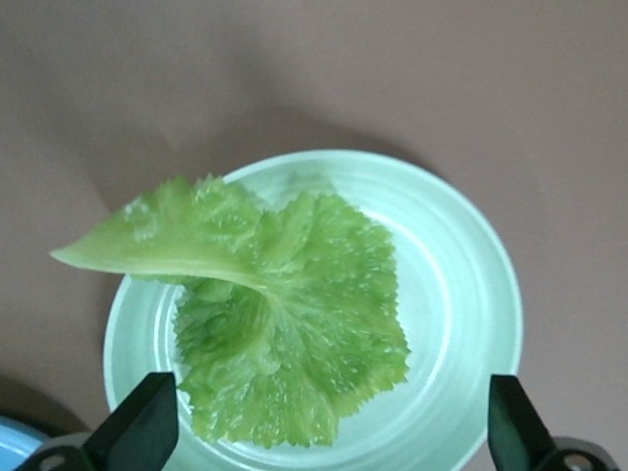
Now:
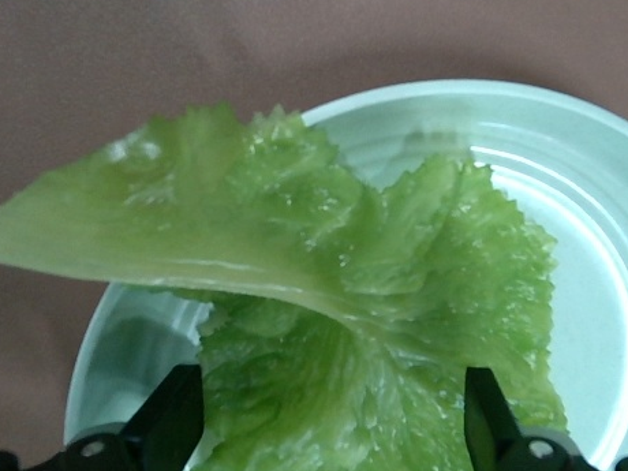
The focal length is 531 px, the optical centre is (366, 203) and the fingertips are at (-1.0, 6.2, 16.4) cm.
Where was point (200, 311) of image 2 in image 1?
[176, 292]
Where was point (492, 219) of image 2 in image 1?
[349, 223]
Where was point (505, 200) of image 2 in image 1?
[356, 211]
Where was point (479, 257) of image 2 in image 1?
[344, 247]
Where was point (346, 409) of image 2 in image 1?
[264, 339]
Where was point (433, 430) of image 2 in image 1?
[327, 356]
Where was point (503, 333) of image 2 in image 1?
[364, 293]
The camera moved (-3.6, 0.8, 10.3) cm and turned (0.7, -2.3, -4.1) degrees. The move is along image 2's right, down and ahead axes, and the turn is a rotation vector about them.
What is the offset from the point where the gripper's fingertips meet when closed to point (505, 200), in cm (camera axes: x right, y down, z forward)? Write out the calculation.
Same point in image 1: (356, 211)
Lens distortion: small
Without the rotation = (356, 211) rotated by (-0.7, 2.3, 4.1) degrees = (377, 218)
Disparity in x = 377 - 505 = -128 px
Pixels from centre = 377 - 366 = 11 px
Depth = (focal length · move right - pixels from centre · move ahead) / disparity = (531 · (-3.6) - 11 · 10.3) / (-128) = (-1911.6 - 113.3) / (-128) = -2024.9 / (-128) = 15.8 cm
Right of the camera = (x - centre x) · depth / focal length = (505 - 366) · 15.8 / 531 = 4.1 cm
Down from the camera = (y - centre y) · depth / focal length = (200 - 203) · 15.8 / 531 = -0.1 cm
From the fingertips = (right, down, depth) - fingertips = (4.1, -0.1, 15.8) - (-1.0, 6.2, 16.4) = (5.1, -6.3, -0.6) cm
Between the fingers? no
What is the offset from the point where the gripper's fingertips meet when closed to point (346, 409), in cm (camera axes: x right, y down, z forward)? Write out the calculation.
Same point in image 1: (264, 339)
Lens distortion: small
Without the rotation = (264, 339) rotated by (-0.7, 2.3, 4.1) degrees = (276, 338)
Disparity in y = 338 - 409 = -71 px
Pixels from centre = 338 - 203 = 135 px
Depth = (focal length · move down - pixels from centre · move ahead) / disparity = (531 · 0.8 - 135 · 10.3) / (-71) = (424.8 - 1390.5) / (-71) = -965.7 / (-71) = 13.6 cm
Right of the camera = (x - centre x) · depth / focal length = (346 - 366) · 13.6 / 531 = -0.5 cm
Down from the camera = (y - centre y) · depth / focal length = (409 - 203) · 13.6 / 531 = 5.3 cm
From the fingertips = (right, down, depth) - fingertips = (-0.5, 5.3, 13.6) - (-1.0, 6.2, 16.4) = (0.5, -0.9, -2.8) cm
Between the fingers? maybe
